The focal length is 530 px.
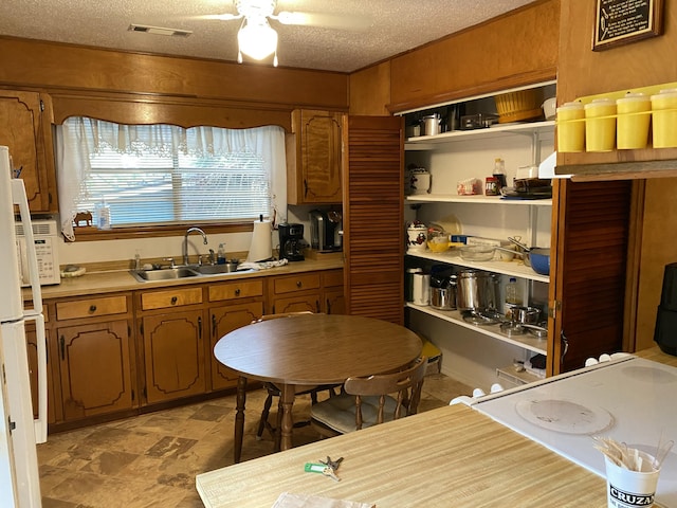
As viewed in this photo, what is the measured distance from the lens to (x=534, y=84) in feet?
9.05

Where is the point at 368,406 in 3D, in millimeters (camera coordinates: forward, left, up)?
(2518, -144, -731)

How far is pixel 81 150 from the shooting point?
11.9 feet

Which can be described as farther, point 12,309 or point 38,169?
point 38,169

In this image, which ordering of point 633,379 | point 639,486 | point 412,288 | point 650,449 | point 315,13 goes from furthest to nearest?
point 412,288 > point 315,13 > point 633,379 > point 650,449 > point 639,486

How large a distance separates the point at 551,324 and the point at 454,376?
1586 mm

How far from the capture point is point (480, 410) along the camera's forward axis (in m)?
1.53

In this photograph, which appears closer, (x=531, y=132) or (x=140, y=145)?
(x=531, y=132)

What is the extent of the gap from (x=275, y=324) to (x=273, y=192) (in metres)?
1.72

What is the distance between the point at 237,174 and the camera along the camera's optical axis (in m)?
4.20

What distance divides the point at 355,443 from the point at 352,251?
238cm

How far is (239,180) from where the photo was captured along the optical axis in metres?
4.21

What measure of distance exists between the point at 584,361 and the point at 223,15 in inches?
98.3

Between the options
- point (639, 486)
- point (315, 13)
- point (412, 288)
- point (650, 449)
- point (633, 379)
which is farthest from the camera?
point (412, 288)

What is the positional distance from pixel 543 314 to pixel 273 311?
181cm

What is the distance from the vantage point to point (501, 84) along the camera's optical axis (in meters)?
2.91

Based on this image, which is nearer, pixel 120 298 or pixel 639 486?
pixel 639 486

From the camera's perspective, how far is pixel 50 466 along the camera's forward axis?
2.85 metres

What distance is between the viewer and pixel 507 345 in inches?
141

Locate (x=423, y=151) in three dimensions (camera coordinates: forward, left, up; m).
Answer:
(4.20, -0.68, 0.81)

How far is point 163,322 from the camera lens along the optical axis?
3424 mm

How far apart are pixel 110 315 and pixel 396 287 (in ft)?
6.33

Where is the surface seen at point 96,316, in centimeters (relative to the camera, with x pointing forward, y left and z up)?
(321, 148, -38)
